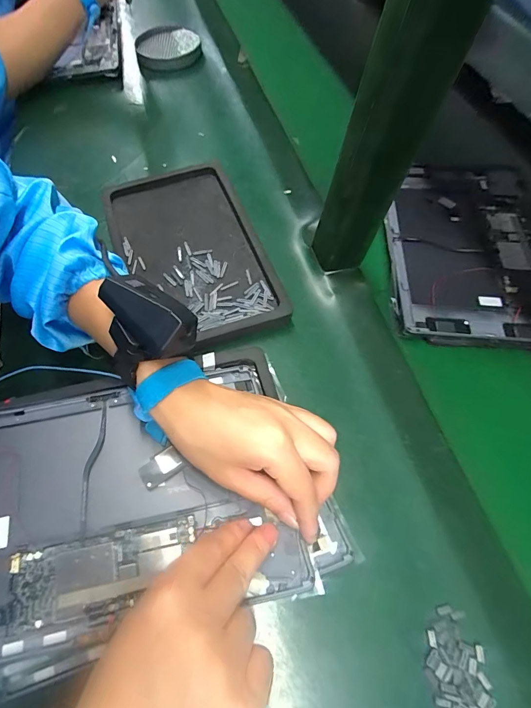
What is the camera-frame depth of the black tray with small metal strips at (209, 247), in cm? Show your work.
Edge pixels: (149, 178), (232, 339)
Real span across the line of sight ≈ 20.2 cm
Span in the image = √((232 - 149)² + (339 - 178)²) = 181 px
Focal length ≈ 360 px
Distance = focal length · real span / span in the image = 360 · 20.2 / 181 = 40.2 cm
